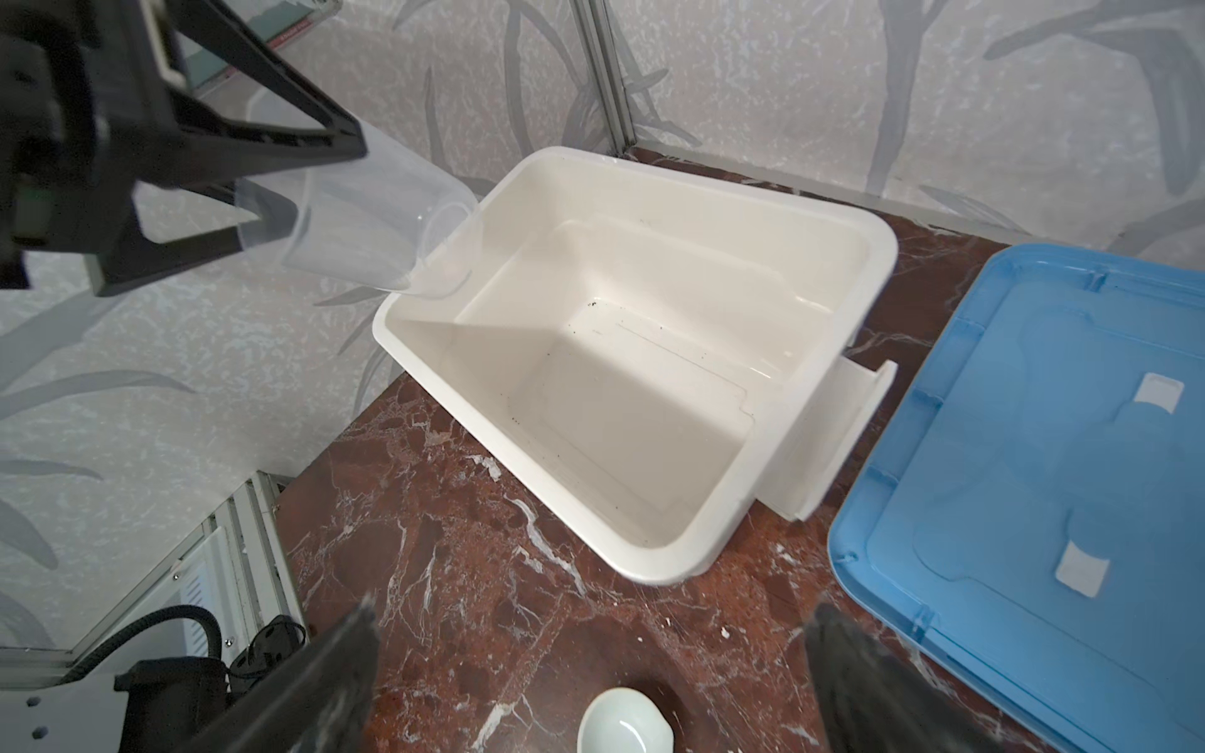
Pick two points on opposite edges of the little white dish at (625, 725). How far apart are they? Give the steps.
Actual size ≈ 5.8 cm
Opposite edges: (582, 720), (665, 720)
Size in the image = 665 - 582 = 83 px
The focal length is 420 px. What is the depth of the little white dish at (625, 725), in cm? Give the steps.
Distance = focal length · actual size / size in the image = 420 · 5.8 / 83 = 29.3 cm
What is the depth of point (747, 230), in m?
0.302
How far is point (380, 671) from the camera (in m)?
0.389
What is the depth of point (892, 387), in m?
0.362
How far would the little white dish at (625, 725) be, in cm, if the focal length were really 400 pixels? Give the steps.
Distance = focal length · actual size / size in the image = 400 · 5.8 / 83 = 28.0 cm
